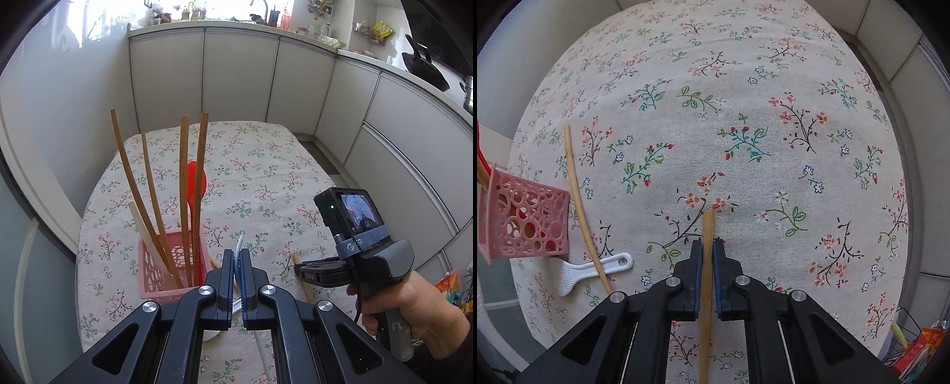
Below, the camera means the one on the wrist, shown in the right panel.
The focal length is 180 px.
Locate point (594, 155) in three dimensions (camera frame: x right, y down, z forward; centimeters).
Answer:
(-11.8, -4.5, 15.7)

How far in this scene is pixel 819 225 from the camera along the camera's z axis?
11.9 cm

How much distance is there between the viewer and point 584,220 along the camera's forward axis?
0.144 metres

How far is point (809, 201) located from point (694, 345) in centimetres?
15.5

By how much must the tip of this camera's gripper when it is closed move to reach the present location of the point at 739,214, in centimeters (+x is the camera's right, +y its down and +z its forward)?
(2.2, -2.6, 0.0)

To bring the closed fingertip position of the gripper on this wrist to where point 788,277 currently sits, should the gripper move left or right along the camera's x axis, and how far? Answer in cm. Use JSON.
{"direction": "right", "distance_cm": 6.0}

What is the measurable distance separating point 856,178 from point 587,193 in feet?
0.820

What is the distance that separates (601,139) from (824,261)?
235mm

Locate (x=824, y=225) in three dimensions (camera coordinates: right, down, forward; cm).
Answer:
(9.0, 1.9, 11.8)

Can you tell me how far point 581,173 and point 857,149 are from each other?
274mm

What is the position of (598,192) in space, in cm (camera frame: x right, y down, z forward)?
(-10.5, -0.6, 15.0)

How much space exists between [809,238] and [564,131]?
0.981 feet

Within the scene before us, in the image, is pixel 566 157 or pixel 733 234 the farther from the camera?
pixel 566 157

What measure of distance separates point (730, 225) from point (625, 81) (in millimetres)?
204

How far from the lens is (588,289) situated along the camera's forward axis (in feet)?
0.458

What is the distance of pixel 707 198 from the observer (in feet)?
0.441

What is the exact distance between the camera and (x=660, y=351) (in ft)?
0.142

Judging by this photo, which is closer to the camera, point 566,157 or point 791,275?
point 791,275

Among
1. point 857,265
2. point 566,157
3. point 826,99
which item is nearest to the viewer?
point 857,265

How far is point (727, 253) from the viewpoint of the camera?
127 mm

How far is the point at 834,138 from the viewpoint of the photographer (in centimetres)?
12.4

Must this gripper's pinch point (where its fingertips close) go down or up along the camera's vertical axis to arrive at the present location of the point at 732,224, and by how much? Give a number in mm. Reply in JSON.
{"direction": "up", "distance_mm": 19}

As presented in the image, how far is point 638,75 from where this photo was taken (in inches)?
6.62

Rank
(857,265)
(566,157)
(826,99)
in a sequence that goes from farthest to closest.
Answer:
(566,157) > (826,99) > (857,265)

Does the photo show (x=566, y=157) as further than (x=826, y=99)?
Yes

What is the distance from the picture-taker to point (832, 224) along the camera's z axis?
0.383ft

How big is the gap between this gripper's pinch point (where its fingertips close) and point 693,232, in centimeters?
1.7
